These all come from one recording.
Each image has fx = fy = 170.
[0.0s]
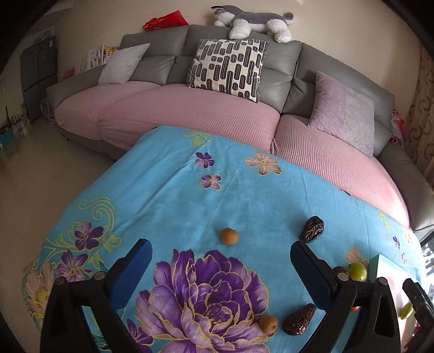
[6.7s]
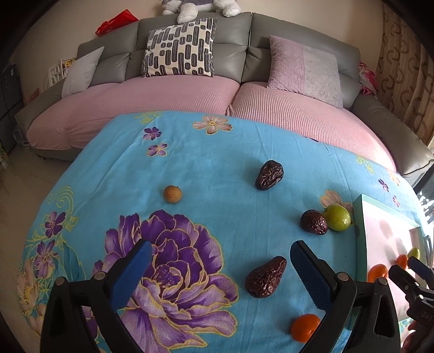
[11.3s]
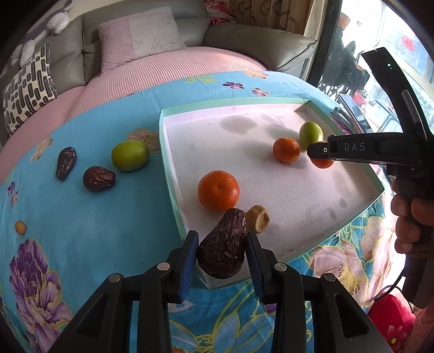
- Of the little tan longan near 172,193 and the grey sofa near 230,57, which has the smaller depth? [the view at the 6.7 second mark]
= little tan longan
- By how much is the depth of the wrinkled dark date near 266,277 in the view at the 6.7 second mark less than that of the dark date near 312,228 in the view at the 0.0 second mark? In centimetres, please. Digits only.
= 10.1
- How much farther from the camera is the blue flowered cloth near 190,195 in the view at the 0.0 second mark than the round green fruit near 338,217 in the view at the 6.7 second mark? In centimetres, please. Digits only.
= 8.1
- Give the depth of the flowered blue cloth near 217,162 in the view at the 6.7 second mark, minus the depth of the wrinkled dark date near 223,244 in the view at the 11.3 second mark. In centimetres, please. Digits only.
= 17.8
